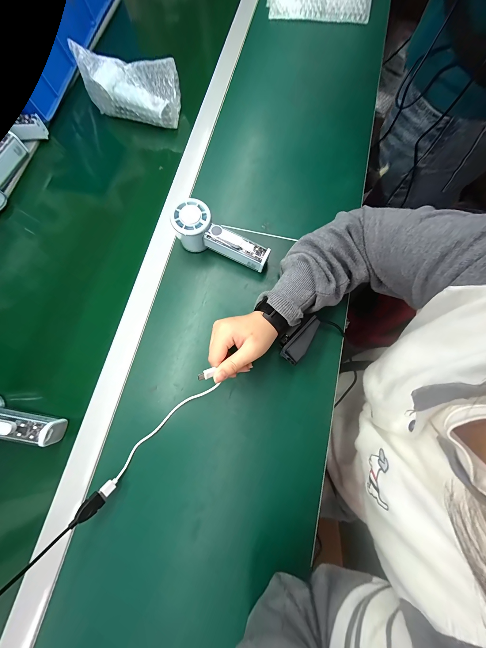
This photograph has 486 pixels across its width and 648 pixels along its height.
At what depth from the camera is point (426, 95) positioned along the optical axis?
0.37 meters

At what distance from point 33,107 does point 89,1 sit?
1.169 ft

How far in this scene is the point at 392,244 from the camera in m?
0.27

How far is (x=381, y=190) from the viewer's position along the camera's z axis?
1.602 feet

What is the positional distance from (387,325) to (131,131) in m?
0.92

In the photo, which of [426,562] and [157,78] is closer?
[426,562]

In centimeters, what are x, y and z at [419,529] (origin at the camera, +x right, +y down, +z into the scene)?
(14.3, 16.7, 18.5)

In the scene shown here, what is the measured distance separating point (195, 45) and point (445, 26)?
1.25 metres

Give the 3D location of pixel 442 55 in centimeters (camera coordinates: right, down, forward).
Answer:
(27.6, -37.0, 31.5)

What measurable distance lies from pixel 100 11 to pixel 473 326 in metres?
1.00

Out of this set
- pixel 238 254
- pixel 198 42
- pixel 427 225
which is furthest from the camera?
pixel 198 42

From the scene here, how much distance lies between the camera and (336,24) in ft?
1.65

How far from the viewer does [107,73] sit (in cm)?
40.9

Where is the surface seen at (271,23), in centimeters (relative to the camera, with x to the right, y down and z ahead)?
(6.7, -70.4, 53.4)

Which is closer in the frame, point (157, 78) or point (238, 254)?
point (238, 254)

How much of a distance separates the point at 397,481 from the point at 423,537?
0.04m

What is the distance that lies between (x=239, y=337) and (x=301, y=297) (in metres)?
0.10

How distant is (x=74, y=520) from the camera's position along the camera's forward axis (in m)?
0.26

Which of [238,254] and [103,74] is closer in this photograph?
[238,254]

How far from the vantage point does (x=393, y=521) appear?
205 mm

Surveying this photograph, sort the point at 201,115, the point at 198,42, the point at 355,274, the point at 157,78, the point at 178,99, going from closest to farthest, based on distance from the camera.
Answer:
the point at 355,274 → the point at 157,78 → the point at 178,99 → the point at 201,115 → the point at 198,42

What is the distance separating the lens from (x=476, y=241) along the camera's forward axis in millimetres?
193

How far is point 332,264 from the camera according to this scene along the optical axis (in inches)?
11.70
